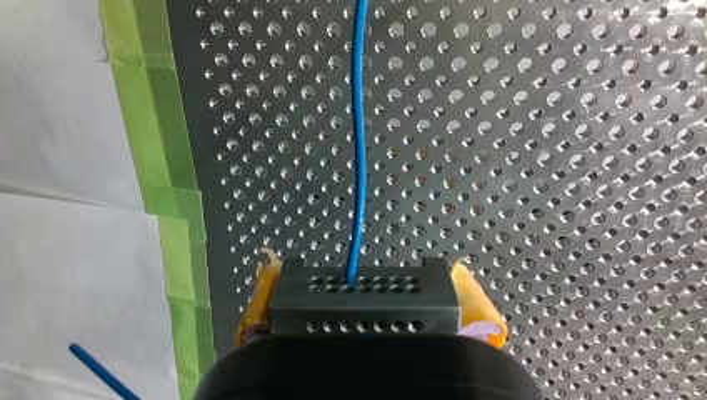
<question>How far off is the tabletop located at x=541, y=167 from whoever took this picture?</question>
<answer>13.2 inches</answer>
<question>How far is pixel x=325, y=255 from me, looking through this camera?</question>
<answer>15.7 inches</answer>
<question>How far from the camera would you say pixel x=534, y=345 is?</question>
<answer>15.7 inches</answer>
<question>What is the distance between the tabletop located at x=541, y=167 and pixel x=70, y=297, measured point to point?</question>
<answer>17.4 inches</answer>
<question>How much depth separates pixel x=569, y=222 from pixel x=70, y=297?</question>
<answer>5.5 inches</answer>
